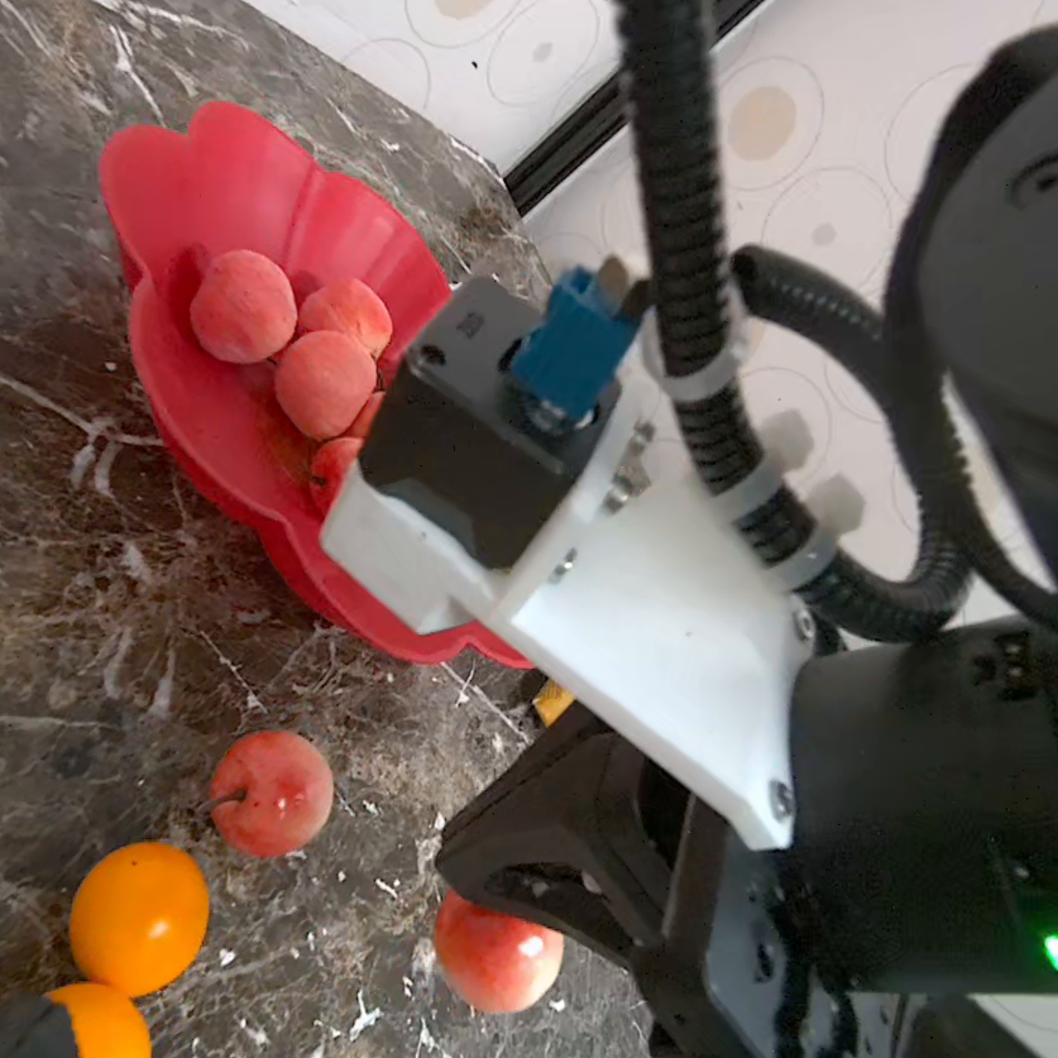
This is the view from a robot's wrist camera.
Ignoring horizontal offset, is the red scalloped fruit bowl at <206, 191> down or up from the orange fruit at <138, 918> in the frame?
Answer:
up
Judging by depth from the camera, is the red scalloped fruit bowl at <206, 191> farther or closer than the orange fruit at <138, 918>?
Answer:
farther
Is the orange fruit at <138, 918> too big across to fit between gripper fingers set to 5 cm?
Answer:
no
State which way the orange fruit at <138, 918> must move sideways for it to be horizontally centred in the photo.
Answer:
right
